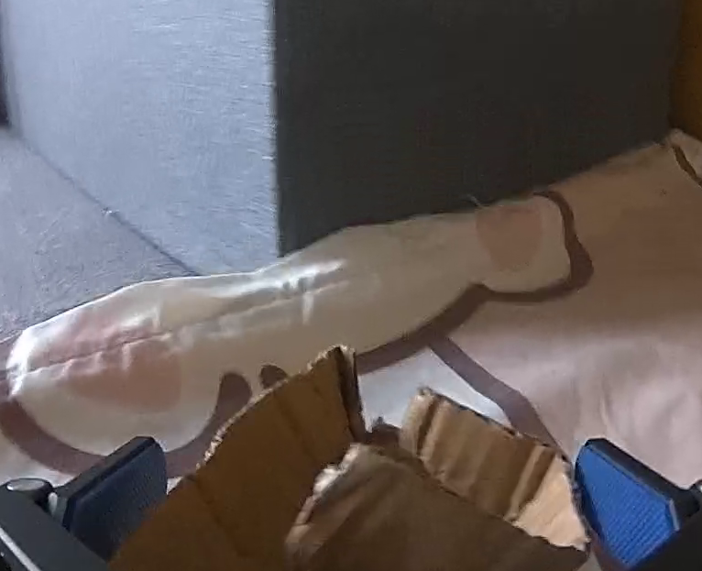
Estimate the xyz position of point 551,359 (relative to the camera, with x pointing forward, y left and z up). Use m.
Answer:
(0.263, -0.079, -0.030)

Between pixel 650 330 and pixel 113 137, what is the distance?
344 millimetres

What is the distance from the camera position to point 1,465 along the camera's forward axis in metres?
0.187

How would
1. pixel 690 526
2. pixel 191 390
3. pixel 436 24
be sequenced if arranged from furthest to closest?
pixel 436 24 → pixel 191 390 → pixel 690 526

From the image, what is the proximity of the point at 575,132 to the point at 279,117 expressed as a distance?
205mm

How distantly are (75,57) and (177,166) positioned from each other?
0.185m

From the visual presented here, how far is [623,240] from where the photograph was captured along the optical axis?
0.364 metres

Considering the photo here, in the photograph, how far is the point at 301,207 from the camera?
29.0 centimetres

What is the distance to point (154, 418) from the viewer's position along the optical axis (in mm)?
218

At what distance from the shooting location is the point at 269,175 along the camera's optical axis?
0.927 ft

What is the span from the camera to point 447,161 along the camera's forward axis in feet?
1.085

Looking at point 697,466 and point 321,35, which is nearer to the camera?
point 697,466

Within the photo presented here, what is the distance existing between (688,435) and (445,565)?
0.434 ft

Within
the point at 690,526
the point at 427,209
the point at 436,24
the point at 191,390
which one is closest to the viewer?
the point at 690,526

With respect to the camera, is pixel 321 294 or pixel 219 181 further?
pixel 219 181

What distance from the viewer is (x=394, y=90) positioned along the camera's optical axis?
0.971 feet

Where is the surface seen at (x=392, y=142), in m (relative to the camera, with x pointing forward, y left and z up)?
(0.305, -0.019, 0.065)

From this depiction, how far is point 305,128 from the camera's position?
277 mm

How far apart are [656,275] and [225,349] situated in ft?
0.715

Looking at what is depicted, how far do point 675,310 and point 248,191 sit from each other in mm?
203

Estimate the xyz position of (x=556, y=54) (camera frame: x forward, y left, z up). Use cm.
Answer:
(35.7, -11.5, 13.0)

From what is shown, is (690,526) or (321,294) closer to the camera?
(690,526)

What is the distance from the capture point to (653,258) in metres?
0.342
